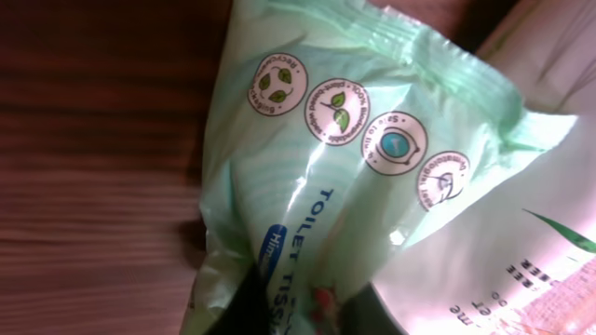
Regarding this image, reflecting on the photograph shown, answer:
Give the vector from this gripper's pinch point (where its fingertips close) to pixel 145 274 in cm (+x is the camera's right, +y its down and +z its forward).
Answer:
(-5.5, 0.5, 1.5)

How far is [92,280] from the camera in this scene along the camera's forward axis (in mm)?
107

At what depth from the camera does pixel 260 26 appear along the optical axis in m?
0.076

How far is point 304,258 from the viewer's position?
0.076m

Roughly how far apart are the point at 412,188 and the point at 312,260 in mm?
31

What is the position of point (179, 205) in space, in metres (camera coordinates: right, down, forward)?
(-0.040, 0.012, 0.099)

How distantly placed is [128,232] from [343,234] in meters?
0.072

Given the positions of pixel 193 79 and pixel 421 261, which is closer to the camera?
pixel 193 79

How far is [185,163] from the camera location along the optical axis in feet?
0.306

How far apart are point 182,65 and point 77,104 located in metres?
0.030

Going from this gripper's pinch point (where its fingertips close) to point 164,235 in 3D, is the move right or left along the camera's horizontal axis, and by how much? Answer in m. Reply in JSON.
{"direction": "left", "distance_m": 0.046}

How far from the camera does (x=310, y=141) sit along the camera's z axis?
7.5 cm

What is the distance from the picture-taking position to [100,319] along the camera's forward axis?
11.6 cm

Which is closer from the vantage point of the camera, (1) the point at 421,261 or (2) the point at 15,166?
(2) the point at 15,166

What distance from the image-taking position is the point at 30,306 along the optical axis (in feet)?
0.349

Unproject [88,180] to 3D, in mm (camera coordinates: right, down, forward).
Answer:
(-63, 4, 89)

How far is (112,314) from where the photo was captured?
11.6 cm

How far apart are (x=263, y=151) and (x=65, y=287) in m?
0.092

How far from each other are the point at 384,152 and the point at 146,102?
6.5cm

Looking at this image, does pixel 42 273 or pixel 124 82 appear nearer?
pixel 124 82

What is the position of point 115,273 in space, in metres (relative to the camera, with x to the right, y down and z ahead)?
(-0.066, 0.037, 0.107)

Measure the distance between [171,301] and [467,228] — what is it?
0.370 feet

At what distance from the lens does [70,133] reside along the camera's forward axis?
0.082m

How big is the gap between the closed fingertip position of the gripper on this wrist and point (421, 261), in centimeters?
4.4
